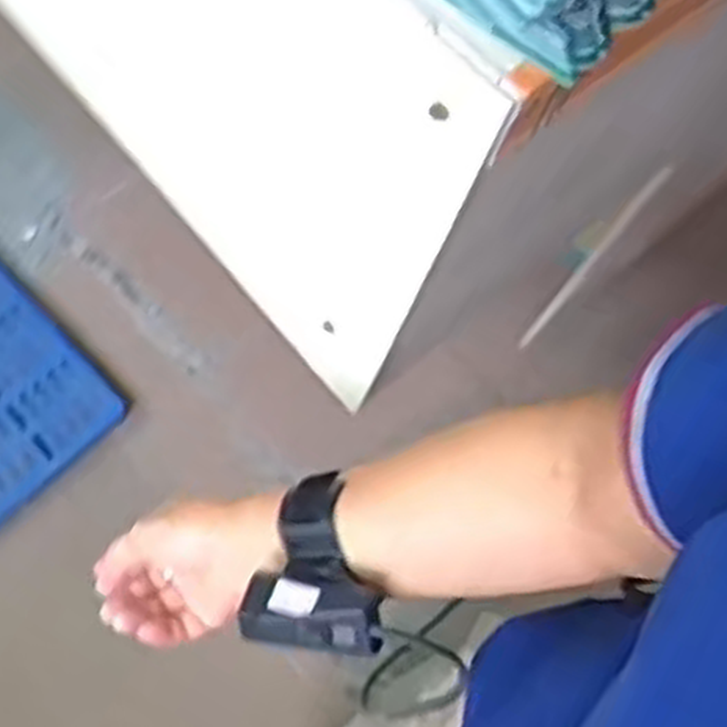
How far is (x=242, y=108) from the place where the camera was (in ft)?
2.24

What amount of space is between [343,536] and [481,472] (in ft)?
0.29

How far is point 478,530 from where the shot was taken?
1.753 feet

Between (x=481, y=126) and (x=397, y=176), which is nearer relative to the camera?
(x=481, y=126)

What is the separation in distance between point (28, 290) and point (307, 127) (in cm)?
89.9

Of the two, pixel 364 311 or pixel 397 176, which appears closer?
pixel 397 176

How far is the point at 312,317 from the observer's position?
2.547 feet

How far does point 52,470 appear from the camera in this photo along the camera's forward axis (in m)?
1.33

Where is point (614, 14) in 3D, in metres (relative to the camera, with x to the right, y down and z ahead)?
(0.114, -0.158, 0.476)

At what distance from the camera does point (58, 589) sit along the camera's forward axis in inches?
49.75

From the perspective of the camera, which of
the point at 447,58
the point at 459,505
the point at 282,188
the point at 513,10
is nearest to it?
the point at 513,10

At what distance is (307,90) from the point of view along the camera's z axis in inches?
24.02

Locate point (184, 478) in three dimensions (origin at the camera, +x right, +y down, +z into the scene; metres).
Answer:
(-0.238, 0.151, 1.391)

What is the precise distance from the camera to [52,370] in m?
1.38

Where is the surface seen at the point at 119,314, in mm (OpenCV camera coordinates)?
(-343, -68, 1445)

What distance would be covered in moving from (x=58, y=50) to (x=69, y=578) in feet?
2.22

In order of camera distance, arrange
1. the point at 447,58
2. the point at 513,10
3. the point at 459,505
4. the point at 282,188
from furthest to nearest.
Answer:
the point at 282,188, the point at 459,505, the point at 447,58, the point at 513,10

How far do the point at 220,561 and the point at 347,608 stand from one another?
0.392 ft

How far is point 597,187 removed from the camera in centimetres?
177.2

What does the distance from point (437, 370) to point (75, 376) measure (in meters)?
0.50

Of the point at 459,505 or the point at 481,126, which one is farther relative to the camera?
the point at 459,505

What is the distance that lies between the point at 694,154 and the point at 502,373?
54.2 centimetres

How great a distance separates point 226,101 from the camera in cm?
69.4
